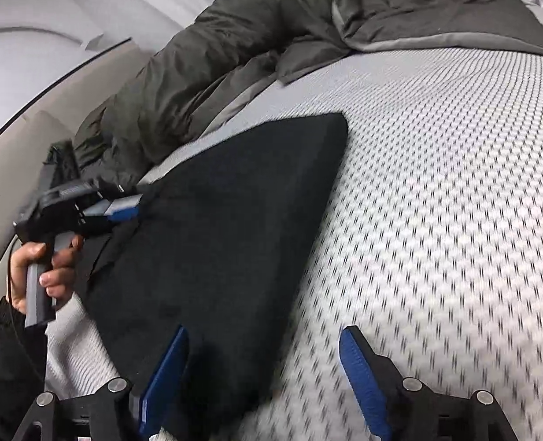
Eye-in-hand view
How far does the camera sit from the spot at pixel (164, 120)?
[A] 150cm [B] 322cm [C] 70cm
C

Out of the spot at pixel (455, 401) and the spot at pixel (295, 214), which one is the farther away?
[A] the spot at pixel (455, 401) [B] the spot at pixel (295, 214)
B

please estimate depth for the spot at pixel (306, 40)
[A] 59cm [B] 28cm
A

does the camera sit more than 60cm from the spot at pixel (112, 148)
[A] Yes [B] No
A

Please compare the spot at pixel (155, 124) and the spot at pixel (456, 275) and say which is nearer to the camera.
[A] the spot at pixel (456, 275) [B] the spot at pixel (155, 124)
A

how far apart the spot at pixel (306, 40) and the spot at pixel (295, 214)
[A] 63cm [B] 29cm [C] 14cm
A

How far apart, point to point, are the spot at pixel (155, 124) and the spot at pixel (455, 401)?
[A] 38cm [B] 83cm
B

